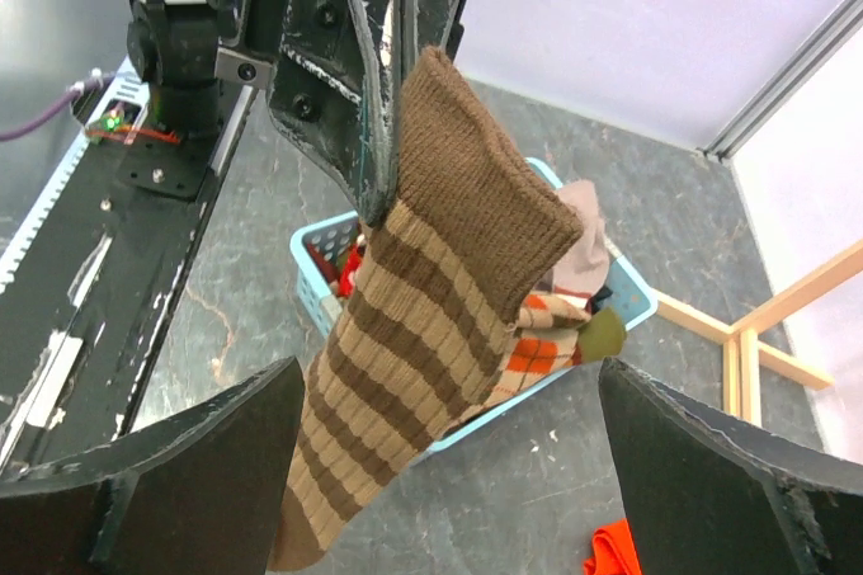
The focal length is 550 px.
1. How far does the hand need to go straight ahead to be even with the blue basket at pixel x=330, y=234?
0.257 m.
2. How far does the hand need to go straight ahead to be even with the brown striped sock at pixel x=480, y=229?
0.009 m.
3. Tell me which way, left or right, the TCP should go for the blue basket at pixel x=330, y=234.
Left.
